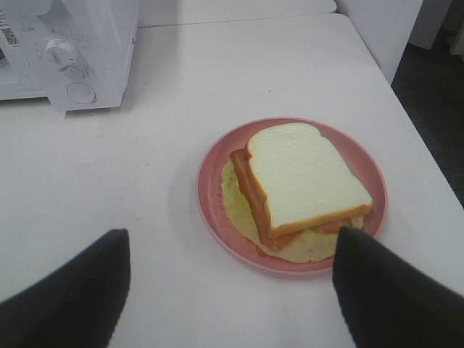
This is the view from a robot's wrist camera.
[request] Identify the round button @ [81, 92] and give its position relative to the camera as x, y, z in centimetres, using the axes x right, y down, z forward.
[reply] (-20.2, -9.1, 49.0)
[request] Suppose the camera sits at the origin with axes x right, y down, z forward. Where, in centimetres, is the sandwich?
[reply] (6.5, 2.8, 37.2)
